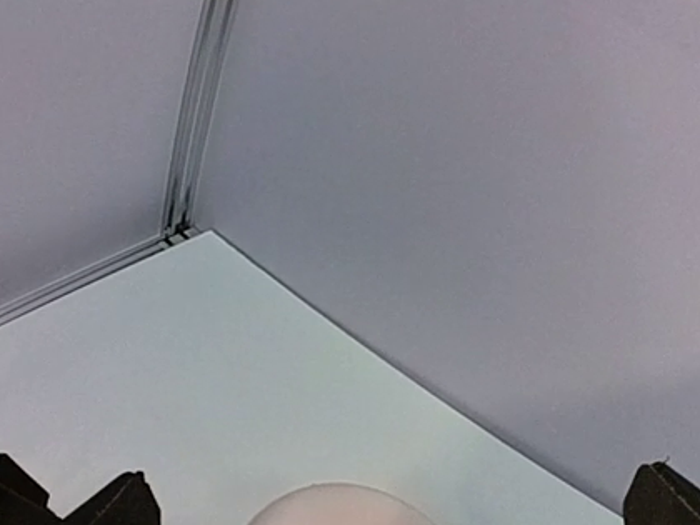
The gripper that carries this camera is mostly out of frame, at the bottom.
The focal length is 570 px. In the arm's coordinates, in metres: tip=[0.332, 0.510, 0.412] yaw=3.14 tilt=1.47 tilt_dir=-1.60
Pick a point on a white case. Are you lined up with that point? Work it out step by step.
White case: at (347, 515)
Going straight down, the gripper lands at: (386, 518)
Offset right in the image ≈ -0.007 m
Offset up in the image ≈ -0.001 m
Image right, in the arm's axes = (cos(yaw), sin(yaw)) = (cos(3.14), sin(3.14)) = (-1.000, 0.002)
Image up, in the arm's axes = (-sin(yaw), cos(yaw)) = (-0.002, -1.000)
Move = offset right × image right + offset up × image up = -0.007 × (-1.000, 0.002) + (-0.001) × (-0.002, -1.000) = (0.007, 0.001) m
Target = tip + move = (0.332, 0.510) + (0.007, 0.001) = (0.339, 0.511) m
Length of the move = √(0.007² + 0.001²) = 0.007 m
Lined up (within 0.02 m)? 0.007 < 0.02, so yes
